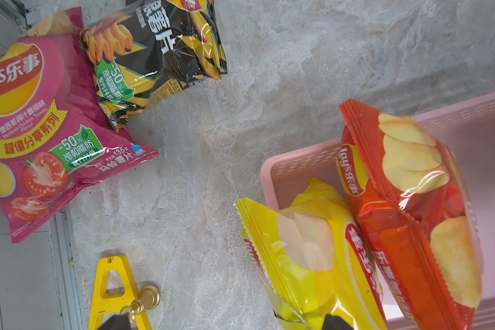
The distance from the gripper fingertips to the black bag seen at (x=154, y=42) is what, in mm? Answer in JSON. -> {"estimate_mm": 292}
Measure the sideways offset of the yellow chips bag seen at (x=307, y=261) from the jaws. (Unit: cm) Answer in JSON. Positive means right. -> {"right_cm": 4.9}
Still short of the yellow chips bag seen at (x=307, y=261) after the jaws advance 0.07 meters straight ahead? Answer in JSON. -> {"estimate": false}
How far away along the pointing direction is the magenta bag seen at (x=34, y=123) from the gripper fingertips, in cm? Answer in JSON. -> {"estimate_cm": 22.0}
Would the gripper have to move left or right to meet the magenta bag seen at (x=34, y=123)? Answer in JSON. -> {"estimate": "left"}
